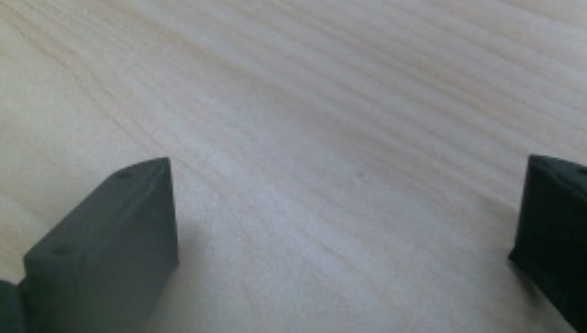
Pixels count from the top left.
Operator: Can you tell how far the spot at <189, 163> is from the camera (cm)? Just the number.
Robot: 11.5
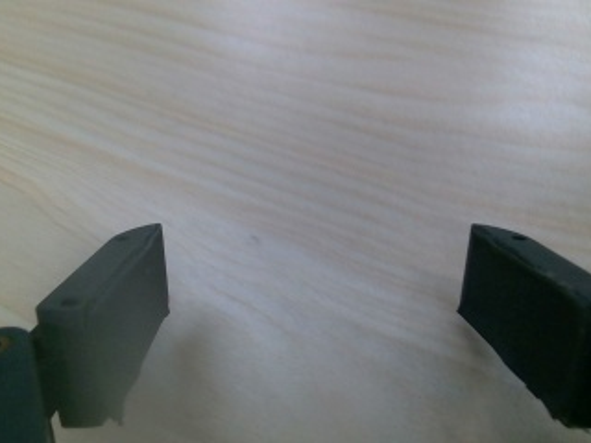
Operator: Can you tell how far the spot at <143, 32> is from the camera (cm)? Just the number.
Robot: 18.0
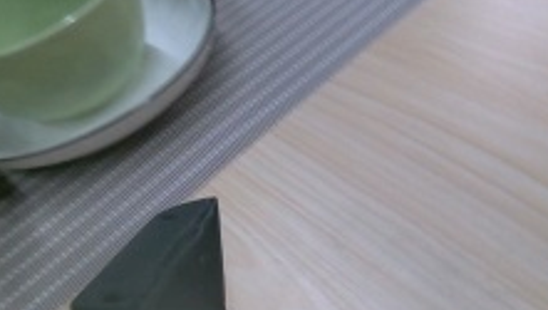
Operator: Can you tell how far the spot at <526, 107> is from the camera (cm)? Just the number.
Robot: 25.9
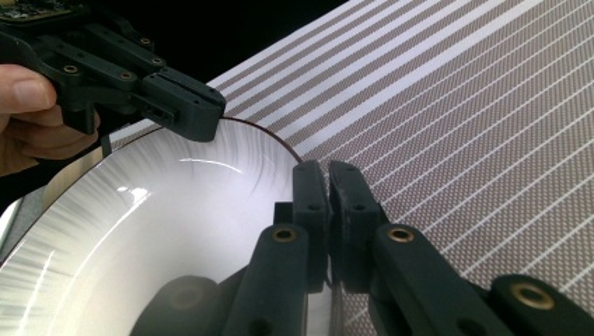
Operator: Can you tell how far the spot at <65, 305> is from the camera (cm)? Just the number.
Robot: 17.1
